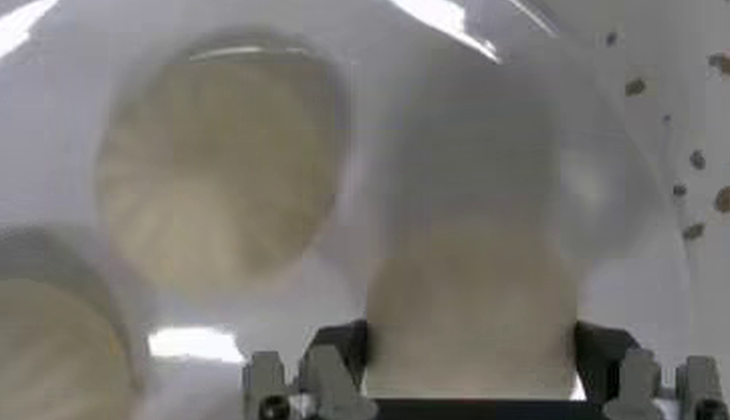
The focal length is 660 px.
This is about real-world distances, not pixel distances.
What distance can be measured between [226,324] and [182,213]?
56 mm

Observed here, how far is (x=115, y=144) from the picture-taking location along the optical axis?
0.756ft

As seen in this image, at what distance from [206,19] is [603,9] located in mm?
155

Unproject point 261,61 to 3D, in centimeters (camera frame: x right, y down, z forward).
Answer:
(-3.8, -5.5, 24.9)

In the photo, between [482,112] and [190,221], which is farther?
[482,112]

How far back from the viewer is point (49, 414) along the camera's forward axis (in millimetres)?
219

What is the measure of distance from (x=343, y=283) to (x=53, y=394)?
102 mm

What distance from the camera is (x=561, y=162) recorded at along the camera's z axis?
0.813ft

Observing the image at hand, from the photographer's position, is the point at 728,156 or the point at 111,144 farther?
the point at 728,156

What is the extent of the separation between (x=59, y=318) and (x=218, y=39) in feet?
0.36

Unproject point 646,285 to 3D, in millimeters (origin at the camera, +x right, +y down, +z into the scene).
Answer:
(110, 30, 248)

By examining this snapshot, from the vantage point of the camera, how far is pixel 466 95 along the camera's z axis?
24.7 centimetres

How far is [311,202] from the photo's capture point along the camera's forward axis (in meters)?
0.24

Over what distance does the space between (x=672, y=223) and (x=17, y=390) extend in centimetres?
23.0

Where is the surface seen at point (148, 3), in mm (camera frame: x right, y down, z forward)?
(-76, -74, 241)

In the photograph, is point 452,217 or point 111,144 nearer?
point 111,144

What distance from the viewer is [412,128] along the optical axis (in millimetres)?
252

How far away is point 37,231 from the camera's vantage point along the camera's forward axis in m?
0.26

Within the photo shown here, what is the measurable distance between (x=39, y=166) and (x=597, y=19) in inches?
8.67

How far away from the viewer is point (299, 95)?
24.7 cm

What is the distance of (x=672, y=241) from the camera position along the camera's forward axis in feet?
0.80
